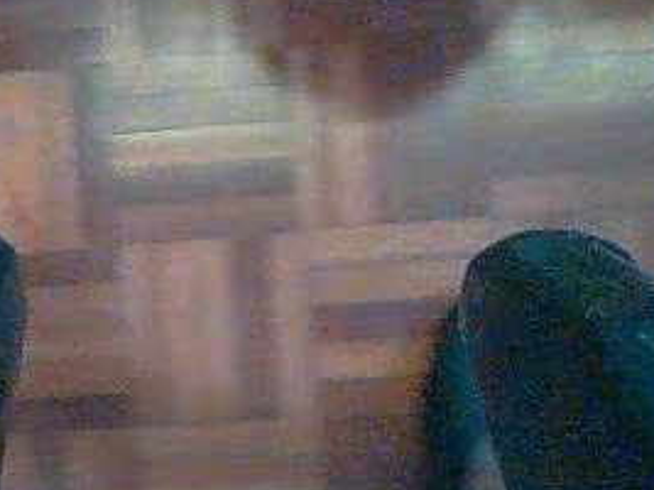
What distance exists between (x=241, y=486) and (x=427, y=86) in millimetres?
291

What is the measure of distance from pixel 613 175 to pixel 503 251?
23.27 inches

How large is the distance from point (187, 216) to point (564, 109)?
0.256 m

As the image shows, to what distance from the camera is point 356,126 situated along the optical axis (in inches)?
26.20

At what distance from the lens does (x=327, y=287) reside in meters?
0.666

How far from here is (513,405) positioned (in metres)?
0.100

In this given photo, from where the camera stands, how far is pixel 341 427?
26.12 inches

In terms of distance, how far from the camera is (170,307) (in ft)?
2.176

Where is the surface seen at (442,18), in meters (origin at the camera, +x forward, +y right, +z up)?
(0.667, 0.074, 0.149)

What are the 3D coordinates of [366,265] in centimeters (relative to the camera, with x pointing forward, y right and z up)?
(66.5, 2.4, -1.3)

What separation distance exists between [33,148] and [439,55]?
28.0 centimetres

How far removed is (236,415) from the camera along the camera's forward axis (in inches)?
26.16

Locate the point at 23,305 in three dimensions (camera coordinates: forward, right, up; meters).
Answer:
(0.100, -0.032, -0.006)

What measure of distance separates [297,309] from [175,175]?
12.2 cm

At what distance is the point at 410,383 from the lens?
664 millimetres

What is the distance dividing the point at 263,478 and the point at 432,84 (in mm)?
283

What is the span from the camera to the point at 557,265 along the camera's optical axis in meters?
0.095

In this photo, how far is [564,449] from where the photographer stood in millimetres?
87
